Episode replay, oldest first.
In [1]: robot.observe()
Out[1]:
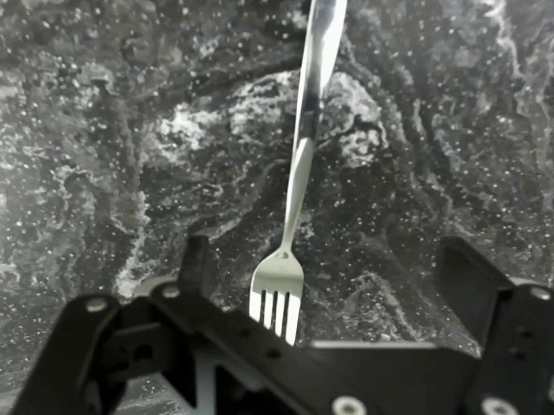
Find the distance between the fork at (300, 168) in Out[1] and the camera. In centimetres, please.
Roughly 18.6 cm.
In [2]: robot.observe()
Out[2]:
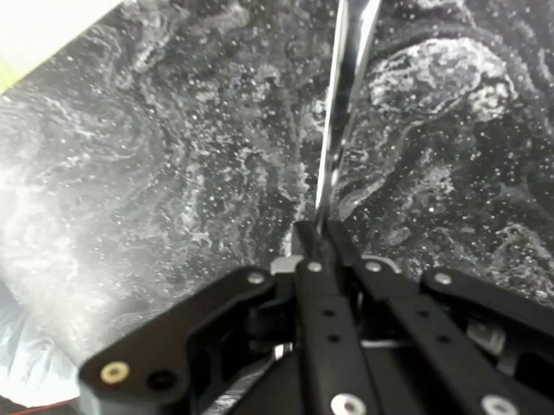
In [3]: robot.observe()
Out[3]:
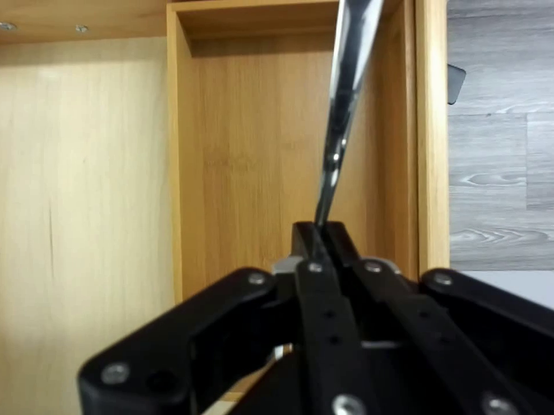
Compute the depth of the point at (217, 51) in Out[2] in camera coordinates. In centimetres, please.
About 22.5 cm.
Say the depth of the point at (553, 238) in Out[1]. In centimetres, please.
Looks like 21.6 cm.
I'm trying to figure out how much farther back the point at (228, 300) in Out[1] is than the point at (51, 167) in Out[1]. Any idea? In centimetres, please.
Close to 4.9 cm.
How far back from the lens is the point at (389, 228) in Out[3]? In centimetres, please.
It's roughly 30.2 cm from the lens.
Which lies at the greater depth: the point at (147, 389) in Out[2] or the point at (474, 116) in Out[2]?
The point at (474, 116) in Out[2] is further.
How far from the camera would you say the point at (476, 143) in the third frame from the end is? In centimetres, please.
Maybe 18.6 cm.
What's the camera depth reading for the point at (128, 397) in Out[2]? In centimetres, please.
Looks like 7.9 cm.
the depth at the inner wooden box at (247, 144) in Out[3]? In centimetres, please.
It's 31.7 cm away.
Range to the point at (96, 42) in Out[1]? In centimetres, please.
About 15.3 cm.
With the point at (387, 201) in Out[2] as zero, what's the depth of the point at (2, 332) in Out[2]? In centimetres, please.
Around 46.0 cm deeper.
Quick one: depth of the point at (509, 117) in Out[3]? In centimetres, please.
About 108.6 cm from the camera.
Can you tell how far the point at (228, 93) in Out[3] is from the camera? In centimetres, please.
Its depth is about 31.5 cm.
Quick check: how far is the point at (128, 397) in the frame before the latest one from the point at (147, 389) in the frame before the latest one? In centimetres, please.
Roughly 0.5 cm in a straight line.
